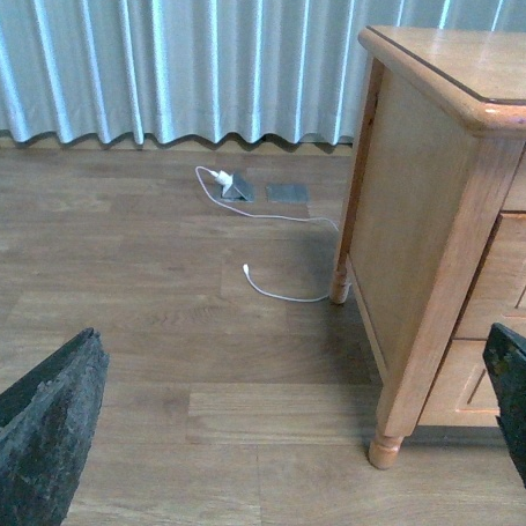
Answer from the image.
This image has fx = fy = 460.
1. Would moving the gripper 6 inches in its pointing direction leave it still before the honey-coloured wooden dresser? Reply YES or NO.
YES
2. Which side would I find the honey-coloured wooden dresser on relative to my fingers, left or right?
right
